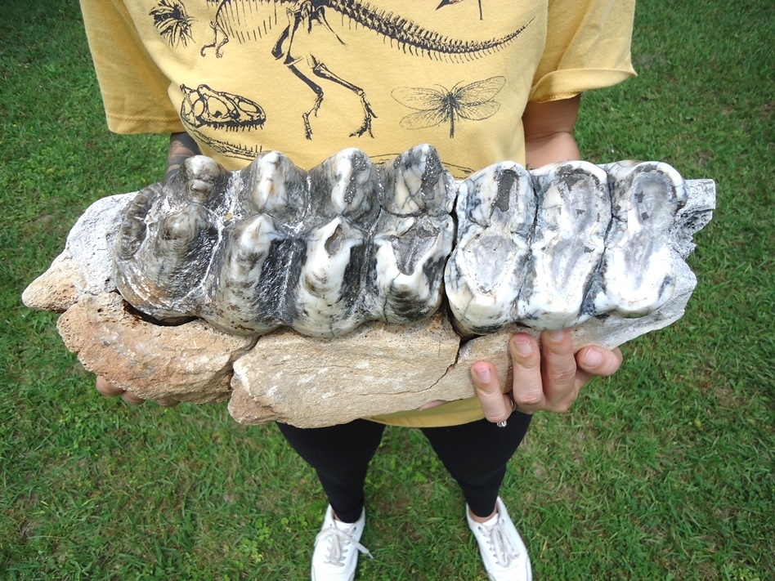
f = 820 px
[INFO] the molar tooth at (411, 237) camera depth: 41.9 cm.
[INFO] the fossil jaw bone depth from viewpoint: 41.8 cm.
